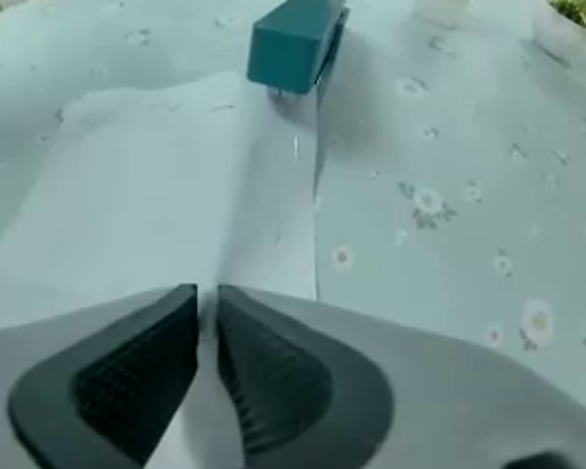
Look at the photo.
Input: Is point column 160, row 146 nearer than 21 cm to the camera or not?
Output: Yes
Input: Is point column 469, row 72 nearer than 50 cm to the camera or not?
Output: Yes
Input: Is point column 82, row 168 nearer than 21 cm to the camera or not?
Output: Yes
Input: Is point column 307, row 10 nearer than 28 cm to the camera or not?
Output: Yes
